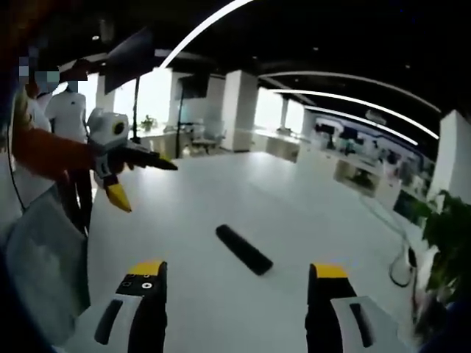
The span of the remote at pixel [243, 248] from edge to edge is 38 mm.
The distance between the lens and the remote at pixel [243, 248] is 293 mm.
